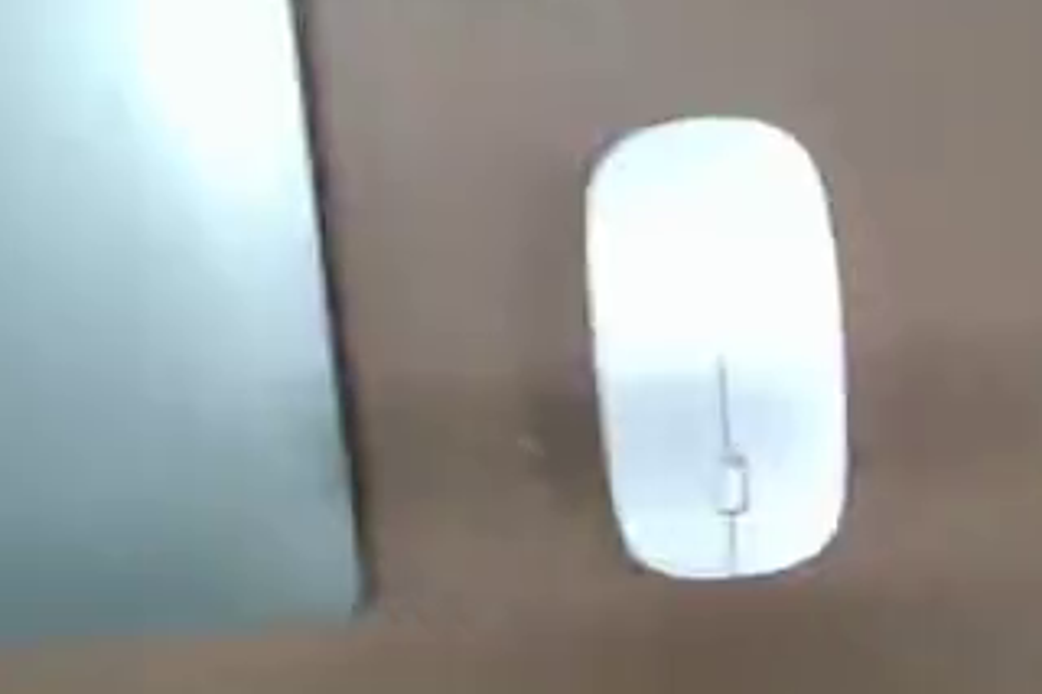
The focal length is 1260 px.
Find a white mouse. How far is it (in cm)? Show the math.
Position in the image: (718, 298)
Endpoints: (700, 118), (737, 576)
Size in the image = √((737 - 700)² + (576 - 118)²) = 459 px
True size ≈ 11.1 cm
Depth = focal length · true size / size in the image = 1260 · 11.1 / 459 = 30.5 cm
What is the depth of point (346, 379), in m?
0.316
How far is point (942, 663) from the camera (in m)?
0.328
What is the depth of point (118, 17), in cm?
29.5
